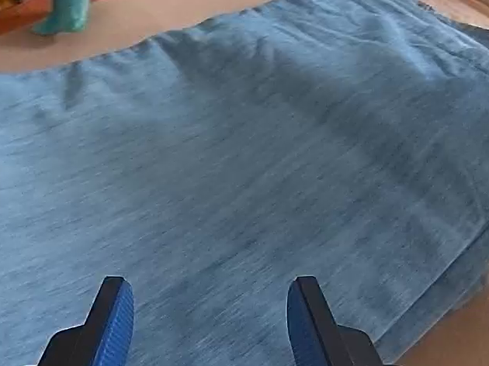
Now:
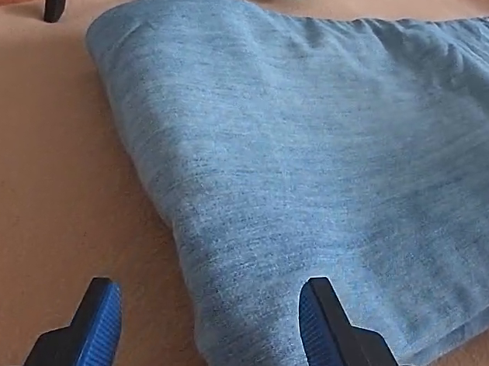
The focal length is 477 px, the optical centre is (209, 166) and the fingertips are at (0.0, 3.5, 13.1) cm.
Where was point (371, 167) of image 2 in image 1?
[128, 261]
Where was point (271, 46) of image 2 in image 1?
[13, 126]
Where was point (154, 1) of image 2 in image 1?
out of view
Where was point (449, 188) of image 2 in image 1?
[232, 264]
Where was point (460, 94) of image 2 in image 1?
[271, 105]
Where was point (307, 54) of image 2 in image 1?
[58, 121]
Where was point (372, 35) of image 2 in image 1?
[160, 56]
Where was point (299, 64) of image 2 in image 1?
[47, 139]
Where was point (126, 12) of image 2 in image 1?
out of view
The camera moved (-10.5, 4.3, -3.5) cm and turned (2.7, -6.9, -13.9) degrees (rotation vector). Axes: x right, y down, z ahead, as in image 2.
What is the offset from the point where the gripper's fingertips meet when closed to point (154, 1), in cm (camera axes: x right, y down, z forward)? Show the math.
Same point in image 1: out of view, so can't triangulate
Depth by eye ≈ 26.8 cm
Right of the camera ≈ -3.3 cm
Down from the camera ≈ -9.7 cm
From the fingertips = (right, down, depth) - fingertips = (-3.3, -9.7, 26.8) - (0.0, 3.5, 13.1) = (-3.3, -13.2, 13.7) cm
Would the fingertips close on that exact spot? no
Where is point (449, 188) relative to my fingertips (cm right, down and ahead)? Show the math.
Same point in image 1: (232, 264)
Lens distortion: too large to triangulate
Depth by eye ≈ 22.9 cm
Right of the camera ≈ 12.6 cm
Down from the camera ≈ 1.2 cm
From the fingertips = (right, down, depth) - fingertips = (12.6, 1.2, 22.9) - (0.0, 3.5, 13.1) = (12.6, -2.3, 9.8) cm
Would the fingertips close on that exact spot? no
